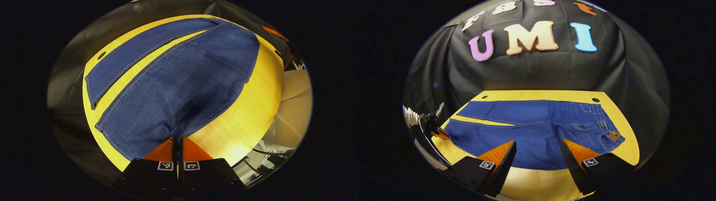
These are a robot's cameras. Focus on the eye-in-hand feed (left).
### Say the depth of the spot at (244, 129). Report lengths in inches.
roughly 5 in

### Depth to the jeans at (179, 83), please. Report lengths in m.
roughly 0.15 m

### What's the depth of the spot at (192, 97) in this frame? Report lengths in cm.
roughly 14 cm

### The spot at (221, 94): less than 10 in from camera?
yes

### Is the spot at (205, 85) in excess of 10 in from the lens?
no

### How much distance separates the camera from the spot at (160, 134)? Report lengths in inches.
roughly 5 in

